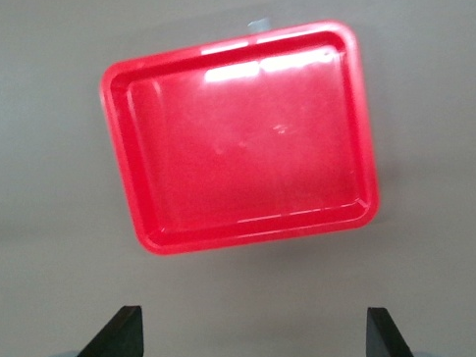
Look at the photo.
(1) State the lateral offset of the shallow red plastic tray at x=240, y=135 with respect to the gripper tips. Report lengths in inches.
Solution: left 1.7 inches
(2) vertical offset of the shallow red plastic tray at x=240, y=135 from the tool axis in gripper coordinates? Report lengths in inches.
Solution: up 3.1 inches
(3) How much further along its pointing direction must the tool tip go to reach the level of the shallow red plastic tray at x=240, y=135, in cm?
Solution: 35.7 centimeters
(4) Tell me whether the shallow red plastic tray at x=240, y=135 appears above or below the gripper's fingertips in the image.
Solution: above
